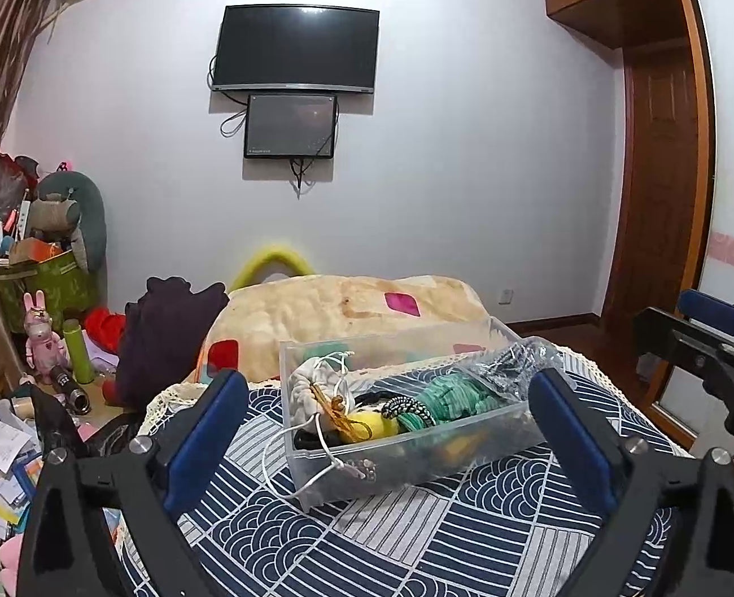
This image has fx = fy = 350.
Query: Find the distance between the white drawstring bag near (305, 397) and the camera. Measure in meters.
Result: 0.27 meters
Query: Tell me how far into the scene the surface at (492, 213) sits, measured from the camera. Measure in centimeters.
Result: 172 centimeters
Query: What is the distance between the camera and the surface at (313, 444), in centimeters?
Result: 23 centimeters
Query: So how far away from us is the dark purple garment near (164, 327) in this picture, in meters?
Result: 0.68 meters
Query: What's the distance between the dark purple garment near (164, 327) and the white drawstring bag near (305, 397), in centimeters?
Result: 58 centimeters
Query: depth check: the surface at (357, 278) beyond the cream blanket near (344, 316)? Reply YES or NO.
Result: YES
